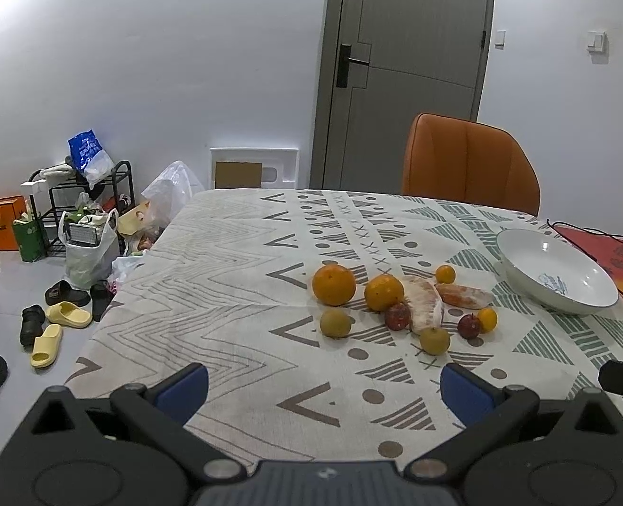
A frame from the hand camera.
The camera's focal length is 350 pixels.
is the rack seen at [125, 173] closer than 10 feet to the camera
=> Yes
If I'm looking through this camera, how far away is the orange chair seen at [470, 165]? Use a full sentence.
=> Looking through the camera, the orange chair seen at [470, 165] is about 3.0 feet away.
what depth is point [176, 23] at
Use a full sentence.
=> The camera sees point [176, 23] at a depth of 4.6 feet.
Depth estimate for point [611, 203], please. Use a full sentence.
=> The range from the camera to point [611, 203] is 2.8 feet.
